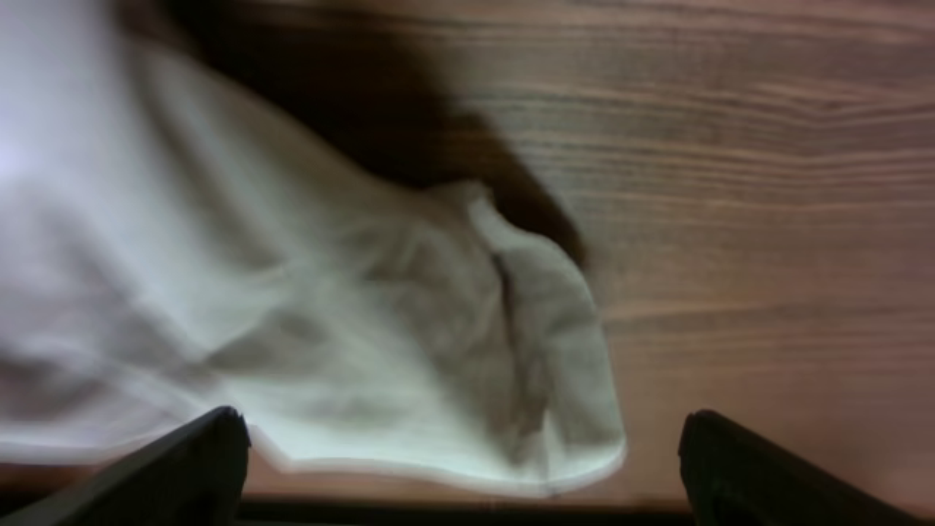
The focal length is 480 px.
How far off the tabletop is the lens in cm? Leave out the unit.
15.3
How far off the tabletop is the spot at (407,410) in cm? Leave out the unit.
6.7
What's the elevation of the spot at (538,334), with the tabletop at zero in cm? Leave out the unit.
2.8
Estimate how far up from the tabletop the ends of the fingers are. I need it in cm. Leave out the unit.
10.0
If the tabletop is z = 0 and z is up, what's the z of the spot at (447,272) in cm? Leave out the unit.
3.7
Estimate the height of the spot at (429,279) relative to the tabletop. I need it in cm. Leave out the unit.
4.2
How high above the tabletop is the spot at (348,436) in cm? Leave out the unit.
7.2
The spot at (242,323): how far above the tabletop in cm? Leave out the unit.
6.1
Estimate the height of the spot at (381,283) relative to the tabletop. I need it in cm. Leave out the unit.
5.1
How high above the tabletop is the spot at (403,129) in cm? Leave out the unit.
0.0
